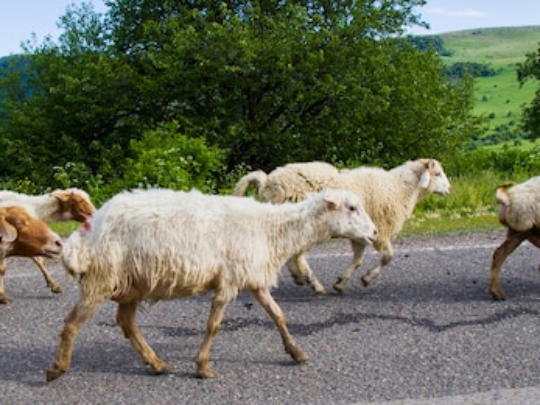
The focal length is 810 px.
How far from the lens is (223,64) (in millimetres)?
21695

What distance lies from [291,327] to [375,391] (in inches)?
78.0

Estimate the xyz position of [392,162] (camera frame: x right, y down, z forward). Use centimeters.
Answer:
(346, -112, 2324)

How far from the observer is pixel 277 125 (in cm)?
2312

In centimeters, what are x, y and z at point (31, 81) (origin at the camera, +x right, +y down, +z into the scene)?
(-777, -394, 2599)

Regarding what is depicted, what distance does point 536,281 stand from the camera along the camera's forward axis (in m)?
9.74

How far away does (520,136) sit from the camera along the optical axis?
31705 mm

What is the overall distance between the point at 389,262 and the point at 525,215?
6.64 ft

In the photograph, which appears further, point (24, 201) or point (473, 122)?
point (473, 122)

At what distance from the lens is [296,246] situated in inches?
291

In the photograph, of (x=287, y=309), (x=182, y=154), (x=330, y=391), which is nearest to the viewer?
(x=330, y=391)

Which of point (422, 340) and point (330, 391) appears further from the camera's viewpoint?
point (422, 340)

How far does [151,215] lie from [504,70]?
2709 inches

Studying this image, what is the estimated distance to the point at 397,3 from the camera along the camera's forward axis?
2399 centimetres

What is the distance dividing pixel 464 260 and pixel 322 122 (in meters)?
12.9

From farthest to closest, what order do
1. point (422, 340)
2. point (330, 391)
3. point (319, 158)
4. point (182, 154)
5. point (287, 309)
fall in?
point (319, 158)
point (182, 154)
point (287, 309)
point (422, 340)
point (330, 391)

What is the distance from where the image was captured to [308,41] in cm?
2197

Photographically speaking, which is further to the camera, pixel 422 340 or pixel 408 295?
pixel 408 295

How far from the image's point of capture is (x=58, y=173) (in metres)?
21.9

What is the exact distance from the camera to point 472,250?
37.8 ft

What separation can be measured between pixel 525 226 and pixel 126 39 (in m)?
17.6

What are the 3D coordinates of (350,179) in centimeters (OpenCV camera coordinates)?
(105, -29, 1072)

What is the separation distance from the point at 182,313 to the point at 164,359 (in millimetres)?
1522
